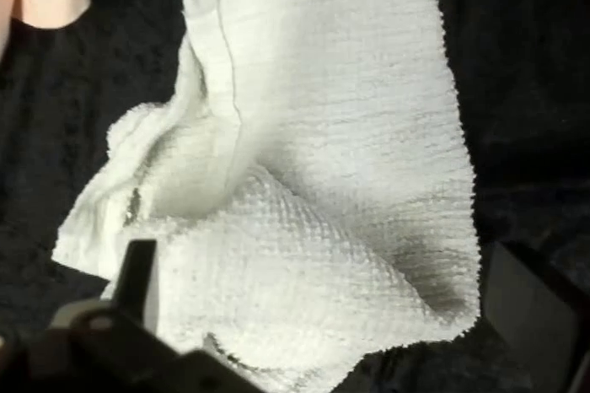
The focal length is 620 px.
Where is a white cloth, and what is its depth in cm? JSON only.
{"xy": [291, 176], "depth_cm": 26.0}
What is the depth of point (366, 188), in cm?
26.6
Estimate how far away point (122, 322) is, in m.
0.12
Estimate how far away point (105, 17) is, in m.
0.30
